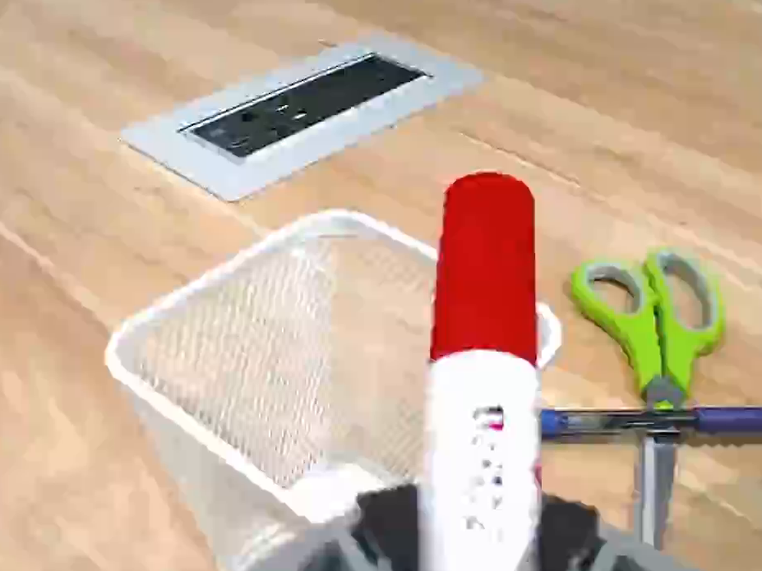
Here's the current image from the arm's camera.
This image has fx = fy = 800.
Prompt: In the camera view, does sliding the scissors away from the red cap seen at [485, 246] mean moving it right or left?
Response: right

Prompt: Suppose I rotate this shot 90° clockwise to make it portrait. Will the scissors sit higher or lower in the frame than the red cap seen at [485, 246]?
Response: lower

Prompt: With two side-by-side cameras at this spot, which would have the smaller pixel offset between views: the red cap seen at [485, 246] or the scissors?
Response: the scissors

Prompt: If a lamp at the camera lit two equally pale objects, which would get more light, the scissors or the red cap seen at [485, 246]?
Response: the red cap

